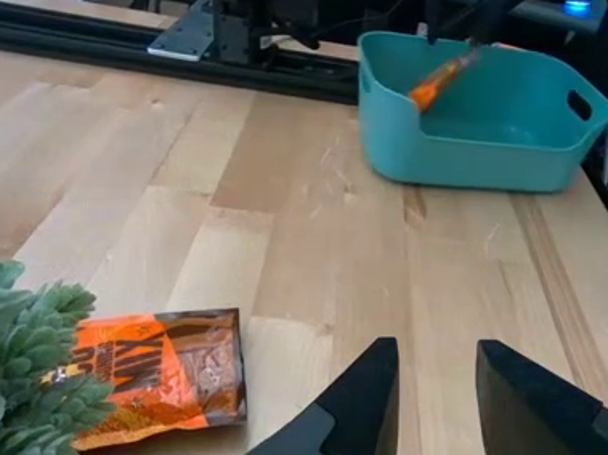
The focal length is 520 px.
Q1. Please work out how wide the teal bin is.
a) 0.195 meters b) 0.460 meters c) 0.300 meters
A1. a) 0.195 meters

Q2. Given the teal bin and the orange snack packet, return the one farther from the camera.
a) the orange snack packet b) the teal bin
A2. b) the teal bin

